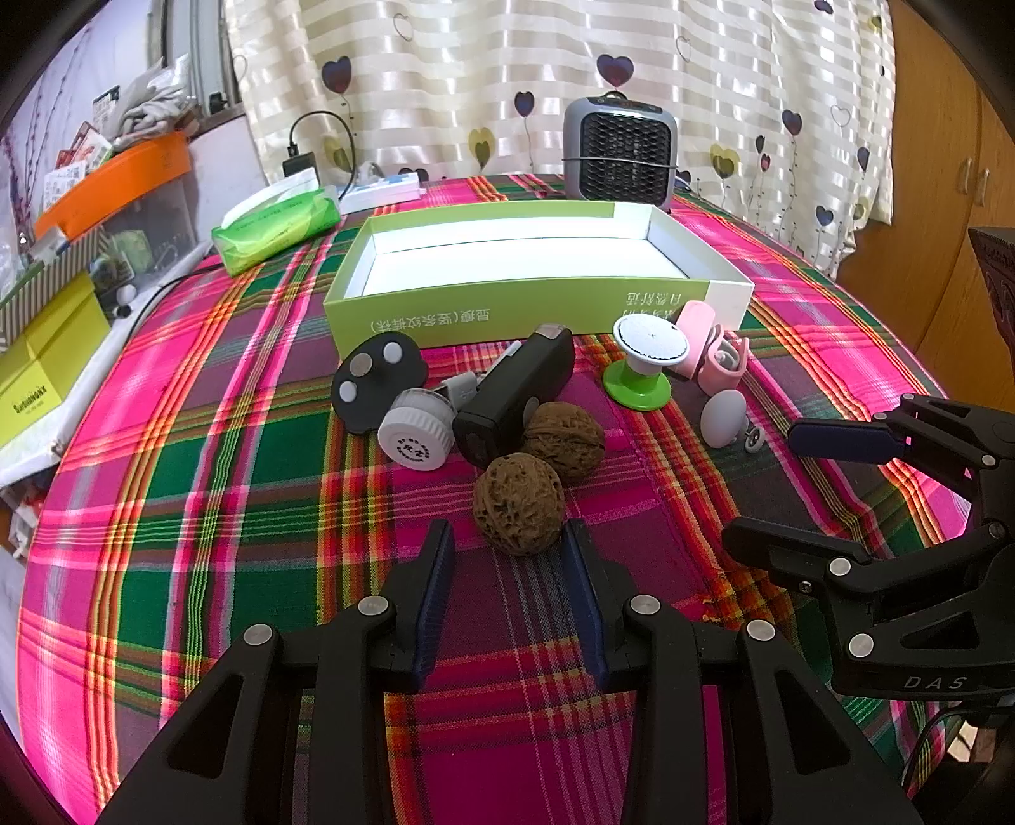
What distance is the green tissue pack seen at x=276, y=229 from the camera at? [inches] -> 12.1 in
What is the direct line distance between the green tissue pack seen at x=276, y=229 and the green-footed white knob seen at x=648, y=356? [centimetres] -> 37.4 cm
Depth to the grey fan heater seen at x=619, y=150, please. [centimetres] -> 30.1 cm
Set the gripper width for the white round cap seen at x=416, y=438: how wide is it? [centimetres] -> 2.6 cm
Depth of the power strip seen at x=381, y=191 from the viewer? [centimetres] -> 39.8 cm
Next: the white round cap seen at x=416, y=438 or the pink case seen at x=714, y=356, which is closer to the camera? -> the white round cap
